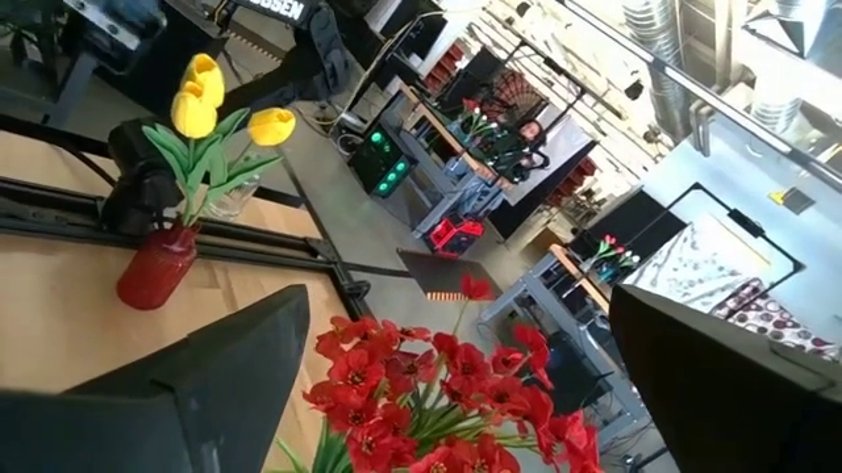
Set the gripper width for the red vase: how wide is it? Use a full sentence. Side to side, the width of the red vase is about 5.8 cm.
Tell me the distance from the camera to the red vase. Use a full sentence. From the viewpoint of this photo, the red vase is 49.4 cm away.
